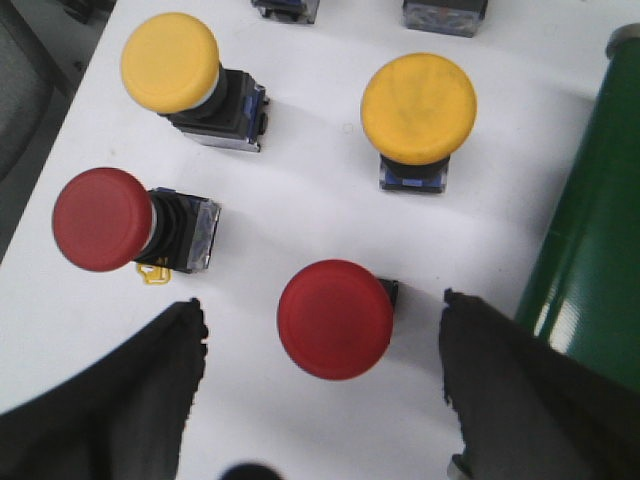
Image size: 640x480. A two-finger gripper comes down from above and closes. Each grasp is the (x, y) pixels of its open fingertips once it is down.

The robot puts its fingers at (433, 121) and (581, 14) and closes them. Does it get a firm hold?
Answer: No

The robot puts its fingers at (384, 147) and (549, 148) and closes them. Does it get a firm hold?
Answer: No

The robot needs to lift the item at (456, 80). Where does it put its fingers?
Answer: [[339, 129], [497, 134]]

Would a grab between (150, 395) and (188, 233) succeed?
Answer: No

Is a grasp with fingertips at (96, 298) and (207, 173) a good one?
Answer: Yes

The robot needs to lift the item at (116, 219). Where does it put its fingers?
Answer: [[125, 299], [158, 156]]

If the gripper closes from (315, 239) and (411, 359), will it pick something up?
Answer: Yes

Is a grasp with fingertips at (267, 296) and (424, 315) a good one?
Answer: Yes

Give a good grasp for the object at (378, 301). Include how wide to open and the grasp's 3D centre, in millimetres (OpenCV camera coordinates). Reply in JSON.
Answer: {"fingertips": [[305, 242], [385, 388]], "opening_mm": 62, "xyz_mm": [9, 36, 188]}

